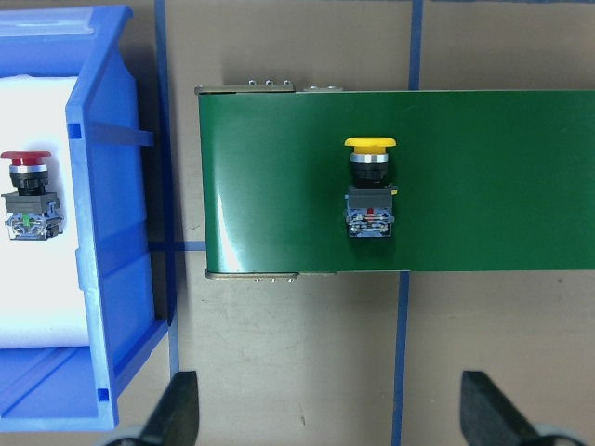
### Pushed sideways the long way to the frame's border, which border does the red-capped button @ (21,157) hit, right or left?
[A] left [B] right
B

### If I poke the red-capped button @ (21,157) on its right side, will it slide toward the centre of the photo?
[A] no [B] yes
A

